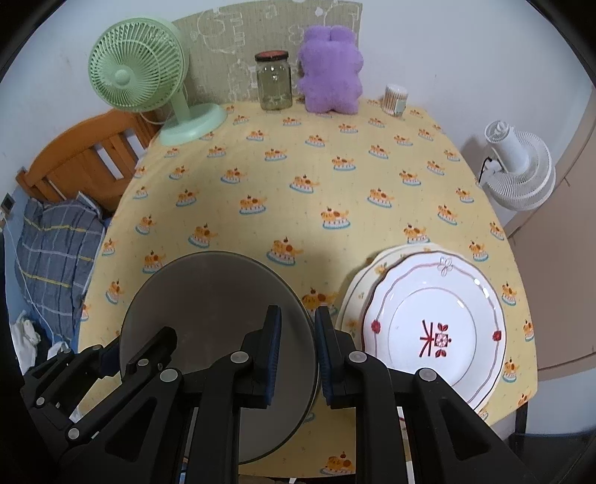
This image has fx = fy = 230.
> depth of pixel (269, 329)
Approx. 3.9 inches.
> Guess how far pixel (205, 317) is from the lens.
Approx. 6.0 inches.
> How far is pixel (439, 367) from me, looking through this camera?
Approx. 7.2 inches.
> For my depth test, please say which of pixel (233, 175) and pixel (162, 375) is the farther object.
Pixel (233, 175).
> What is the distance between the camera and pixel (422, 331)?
Approx. 8.0 inches.
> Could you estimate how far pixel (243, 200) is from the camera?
Approx. 12.6 inches.
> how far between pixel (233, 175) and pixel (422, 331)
Approx. 13.5 inches.
